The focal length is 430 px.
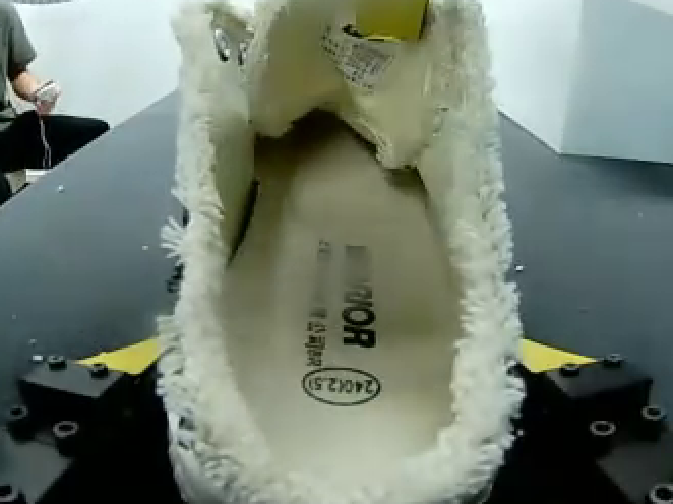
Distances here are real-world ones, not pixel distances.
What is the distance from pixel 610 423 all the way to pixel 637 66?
0.34 m

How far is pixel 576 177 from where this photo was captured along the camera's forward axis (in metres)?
0.27

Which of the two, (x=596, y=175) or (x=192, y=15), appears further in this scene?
(x=596, y=175)

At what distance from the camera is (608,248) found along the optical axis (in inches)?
7.53

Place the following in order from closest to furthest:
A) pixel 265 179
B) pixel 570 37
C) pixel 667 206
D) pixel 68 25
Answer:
1. pixel 265 179
2. pixel 667 206
3. pixel 570 37
4. pixel 68 25

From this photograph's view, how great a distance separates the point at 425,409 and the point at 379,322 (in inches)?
1.22

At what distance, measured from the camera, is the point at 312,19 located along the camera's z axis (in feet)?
0.44

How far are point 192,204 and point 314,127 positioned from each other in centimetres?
9.7

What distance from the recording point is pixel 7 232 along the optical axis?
0.578 ft

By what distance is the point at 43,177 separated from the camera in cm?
23.7

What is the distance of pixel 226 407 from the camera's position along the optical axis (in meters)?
0.07

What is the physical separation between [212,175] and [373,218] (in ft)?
0.22

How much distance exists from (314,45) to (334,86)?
1.9 centimetres

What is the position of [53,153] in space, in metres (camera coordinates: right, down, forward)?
(-0.894, -0.278, 1.113)

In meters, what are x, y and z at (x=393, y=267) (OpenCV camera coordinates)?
(0.018, 0.005, 0.133)

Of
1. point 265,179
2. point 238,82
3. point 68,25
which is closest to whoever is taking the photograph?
point 238,82

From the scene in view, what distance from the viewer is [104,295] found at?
0.478 feet

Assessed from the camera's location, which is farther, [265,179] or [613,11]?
[613,11]

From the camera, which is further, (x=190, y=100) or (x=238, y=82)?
(x=238, y=82)

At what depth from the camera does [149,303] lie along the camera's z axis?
145 mm

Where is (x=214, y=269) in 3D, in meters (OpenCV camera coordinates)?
(-0.025, 0.004, 0.086)

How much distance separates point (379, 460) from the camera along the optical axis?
3.01 inches

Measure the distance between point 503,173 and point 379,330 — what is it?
20.3cm
